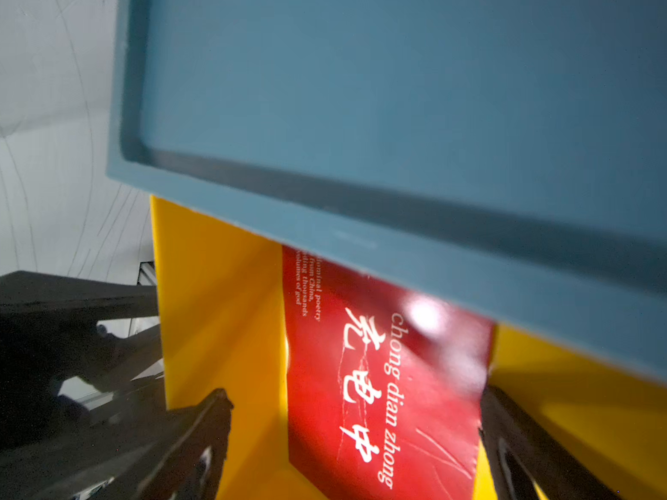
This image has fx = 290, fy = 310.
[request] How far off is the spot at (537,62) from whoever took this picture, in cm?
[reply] roughly 3.6 centimetres
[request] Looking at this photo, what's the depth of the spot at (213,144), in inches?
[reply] roughly 2.5 inches
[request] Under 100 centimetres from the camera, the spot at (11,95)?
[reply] yes
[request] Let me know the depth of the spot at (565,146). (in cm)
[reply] roughly 3.6 centimetres
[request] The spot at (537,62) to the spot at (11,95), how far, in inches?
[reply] roughly 23.7 inches
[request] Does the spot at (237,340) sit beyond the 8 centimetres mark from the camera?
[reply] yes
